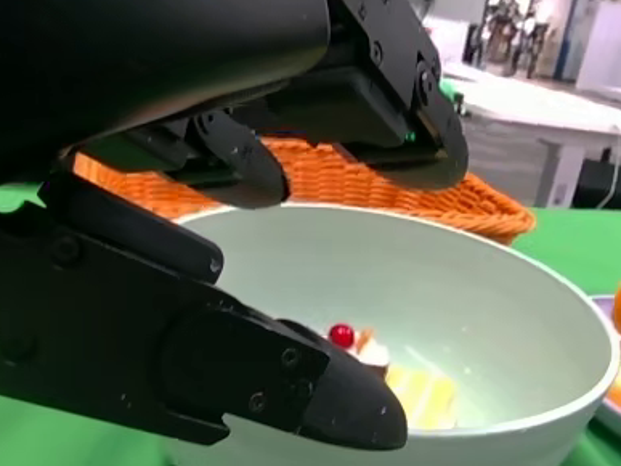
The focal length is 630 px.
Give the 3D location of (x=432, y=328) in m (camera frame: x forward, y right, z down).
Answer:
(0.335, 0.065, 0.051)

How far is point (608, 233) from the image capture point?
690mm

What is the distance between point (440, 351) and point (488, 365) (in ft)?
0.10

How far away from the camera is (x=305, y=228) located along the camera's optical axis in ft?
1.14

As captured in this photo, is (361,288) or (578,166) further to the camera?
(578,166)

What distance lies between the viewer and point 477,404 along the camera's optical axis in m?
0.30

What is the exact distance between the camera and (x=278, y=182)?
21.5 cm

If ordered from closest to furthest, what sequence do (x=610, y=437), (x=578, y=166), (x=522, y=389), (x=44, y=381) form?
1. (x=44, y=381)
2. (x=522, y=389)
3. (x=610, y=437)
4. (x=578, y=166)

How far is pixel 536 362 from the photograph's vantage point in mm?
285

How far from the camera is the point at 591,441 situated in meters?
0.34

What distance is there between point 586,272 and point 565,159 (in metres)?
0.80

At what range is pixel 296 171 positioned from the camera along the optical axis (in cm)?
54.2

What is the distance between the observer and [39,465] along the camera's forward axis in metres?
0.27

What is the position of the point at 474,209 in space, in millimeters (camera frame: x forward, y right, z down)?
(471, 124, -17)

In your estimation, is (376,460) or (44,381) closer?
(44,381)

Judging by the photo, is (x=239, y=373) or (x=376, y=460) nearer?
(x=239, y=373)

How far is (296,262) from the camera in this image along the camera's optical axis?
0.34m

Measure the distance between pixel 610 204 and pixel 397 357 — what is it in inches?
61.55

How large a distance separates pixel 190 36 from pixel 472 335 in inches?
10.66

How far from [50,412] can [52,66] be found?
270 mm

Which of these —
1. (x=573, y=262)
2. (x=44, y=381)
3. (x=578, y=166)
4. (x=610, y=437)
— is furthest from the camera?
(x=578, y=166)

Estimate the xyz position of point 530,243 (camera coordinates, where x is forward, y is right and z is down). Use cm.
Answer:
(62.2, 22.1, 1.1)
